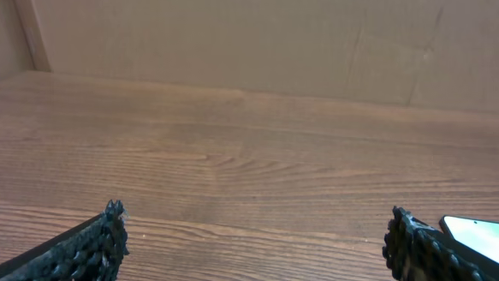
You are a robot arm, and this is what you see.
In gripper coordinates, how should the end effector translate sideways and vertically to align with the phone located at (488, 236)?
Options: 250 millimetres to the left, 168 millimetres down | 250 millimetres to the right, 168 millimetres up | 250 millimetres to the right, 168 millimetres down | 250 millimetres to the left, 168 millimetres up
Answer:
250 millimetres to the right, 168 millimetres down
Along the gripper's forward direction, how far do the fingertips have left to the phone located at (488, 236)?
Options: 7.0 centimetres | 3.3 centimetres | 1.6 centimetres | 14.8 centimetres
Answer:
14.8 centimetres
